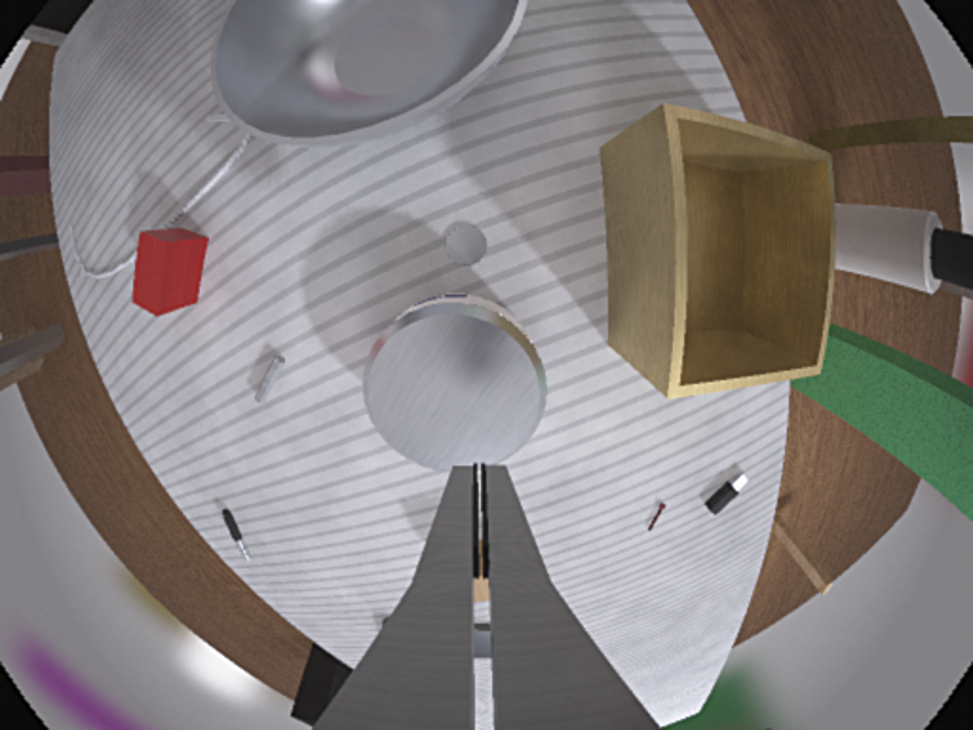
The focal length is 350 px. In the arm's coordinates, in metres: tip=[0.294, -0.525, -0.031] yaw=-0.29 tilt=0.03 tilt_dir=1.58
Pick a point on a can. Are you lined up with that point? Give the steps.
Can: pixel (455, 383)
Where the gripper would land: (479, 409)
Offset right in the image ≈ -0.010 m
Offset up in the image ≈ 0.013 m
Image right, in the arm's axes = (cos(yaw), sin(yaw)) = (cos(-0.29), sin(-0.29)) = (0.958, -0.286)
Image up, in the arm's axes = (-sin(yaw), cos(yaw)) = (0.286, 0.958)
Move = offset right × image right + offset up × image up = -0.010 × (0.958, -0.286) + 0.013 × (0.286, 0.958) = (-0.006, 0.015) m
Goal = tip + move = (0.294, -0.525) + (-0.006, 0.015) = (0.288, -0.510) m
Length of the move = √((-0.006)² + 0.015²) = 0.016 m
Lined up (within 0.02 m)? 0.016 < 0.02, so yes
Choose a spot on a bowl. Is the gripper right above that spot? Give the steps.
Bowl: pixel (352, 63)
Where the gripper would land: (479, 409)
Offset right in the image ≈ -0.064 m
Offset up in the image ≈ 0.174 m
Image right, in the arm's axes = (cos(yaw), sin(yaw)) = (cos(-0.29), sin(-0.29)) = (0.958, -0.286)
Image up, in the arm's axes = (-sin(yaw), cos(yaw)) = (0.286, 0.958)
Move = offset right × image right + offset up × image up = -0.064 × (0.958, -0.286) + 0.174 × (0.286, 0.958) = (-0.012, 0.185) m
Goal = tip + move = (0.294, -0.525) + (-0.012, 0.185) = (0.282, -0.340) m
Length of the move = √((-0.012)² + 0.185²) = 0.185 m
Lined up (within 0.02 m)? 0.185 ≥ 0.02, so no
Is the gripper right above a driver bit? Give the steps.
Driver bit: pixel (268, 379)
Where the gripper would land: (479, 409)
Offset right in the image ≈ -0.123 m
Offset up in the image ≈ 0.003 m
Image right, in the arm's axes = (cos(yaw), sin(yaw)) = (cos(-0.29), sin(-0.29)) = (0.958, -0.286)
Image up, in the arm's axes = (-sin(yaw), cos(yaw)) = (0.286, 0.958)
Move = offset right × image right + offset up × image up = -0.123 × (0.958, -0.286) + 0.003 × (0.286, 0.958) = (-0.117, 0.038) m
Goal = tip + move = (0.294, -0.525) + (-0.117, 0.038) = (0.177, -0.487) m
Length of the move = √((-0.117)² + 0.038²) = 0.123 m
Lined up (within 0.02 m)? 0.123 ≥ 0.02, so no
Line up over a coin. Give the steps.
Coin: pixel (466, 246)
Where the gripper would land: (479, 409)
Offset right in the image ≈ -0.005 m
Offset up in the image ≈ 0.070 m
Image right, in the arm's axes = (cos(yaw), sin(yaw)) = (cos(-0.29), sin(-0.29)) = (0.958, -0.286)
Image up, in the arm's axes = (-sin(yaw), cos(yaw)) = (0.286, 0.958)
Move = offset right × image right + offset up × image up = -0.005 × (0.958, -0.286) + 0.070 × (0.286, 0.958) = (0.015, 0.068) m
Goal = tip + move = (0.294, -0.525) + (0.015, 0.068) = (0.309, -0.457) m
Length of the move = √(0.015² + 0.068²) = 0.070 m
Lined up already (within 0.02 m)? 0.070 ≥ 0.02, so no
